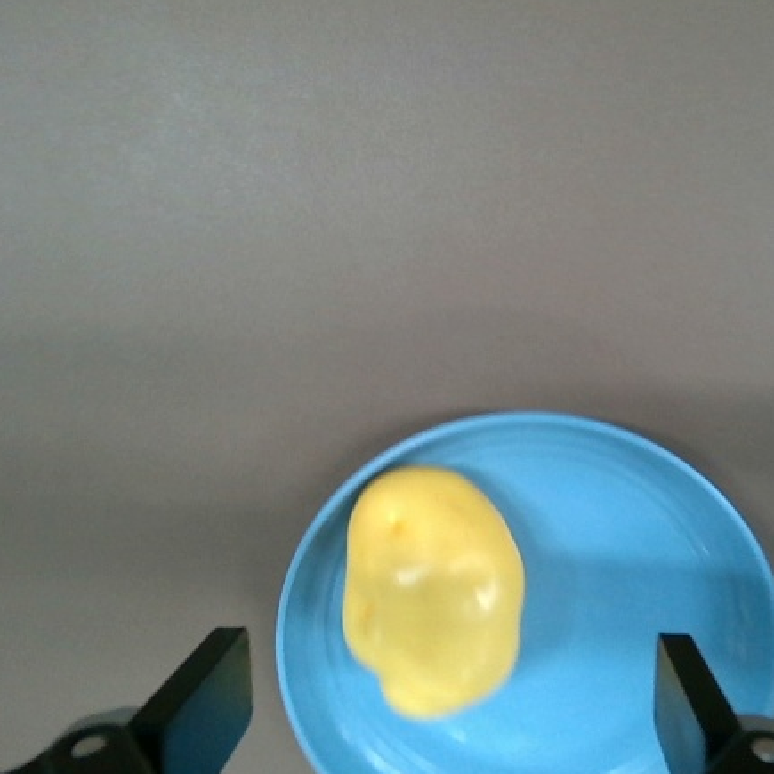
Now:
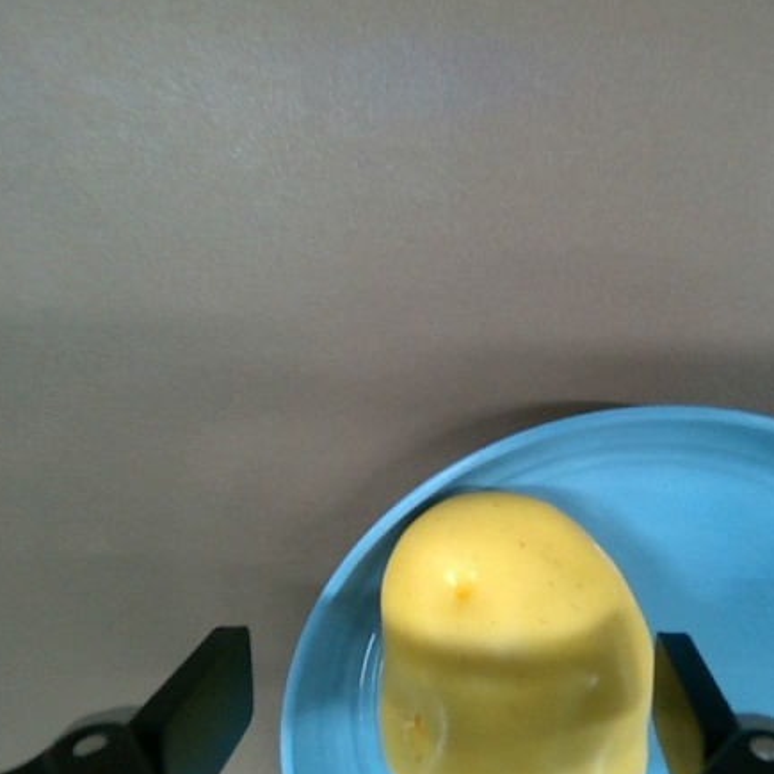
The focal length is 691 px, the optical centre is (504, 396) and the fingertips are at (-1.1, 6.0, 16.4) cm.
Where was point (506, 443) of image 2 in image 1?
[436, 433]
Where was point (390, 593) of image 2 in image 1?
[352, 529]
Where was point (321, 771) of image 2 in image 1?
[302, 656]
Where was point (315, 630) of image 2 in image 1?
[302, 557]
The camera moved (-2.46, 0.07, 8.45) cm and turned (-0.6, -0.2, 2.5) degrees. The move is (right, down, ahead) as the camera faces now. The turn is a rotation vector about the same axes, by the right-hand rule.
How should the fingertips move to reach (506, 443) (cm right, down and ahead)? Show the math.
Same point in image 1: (436, 433)
Lens distortion: small
Without the rotation = (436, 433) rotated by (0.6, 0.2, -2.5) degrees = (440, 429)
Disparity in x = 440 - 506 = -66 px
Pixels from centre = 440 - 504 = -64 px
Depth = (focal length * move right - pixels from centre * move ahead) / disparity = (691 * (-2.46) - (-64) * 8.45) / (-66) = (-1699.86 - (-540.8)) / (-66) = -1159.06 / (-66) = 17.6 cm
Right of the camera = (x - centre x) * depth / focal length = (506 - 504) * 17.6 / 691 = 0.1 cm
Down from the camera = (y - centre y) * depth / focal length = (443 - 396) * 17.6 / 691 = 1.2 cm
Offset = (right, down, depth) - fingertips = (0.1, 1.2, 17.6) - (-1.1, 6.0, 16.4) = (1.2, -4.8, 1.2) cm
Between the fingers? no
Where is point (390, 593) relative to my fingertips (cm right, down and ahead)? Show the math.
Same point in image 1: (352, 529)
Lens distortion: small
Without the rotation = (352, 529) rotated by (0.6, 0.2, -2.5) degrees = (361, 528)
Disparity in y = 528 - 593 = -65 px
Pixels from centre = 528 - 396 = 132 px
Depth = (focal length * move down - pixels from centre * move ahead) / disparity = (691 * 0.07 - 132 * 8.45) / (-65) = (48.37 - 1115.4) / (-65) = -1067.03 / (-65) = 16.4 cm
Right of the camera = (x - centre x) * depth / focal length = (390 - 504) * 16.4 / 691 = -2.7 cm
Down from the camera = (y - centre y) * depth / focal length = (593 - 396) * 16.4 / 691 = 4.7 cm
Offset = (right, down, depth) - fingertips = (-2.7, 4.7, 16.4) - (-1.1, 6.0, 16.4) = (-1.6, -1.3, 0.0) cm
Between the fingers? maybe
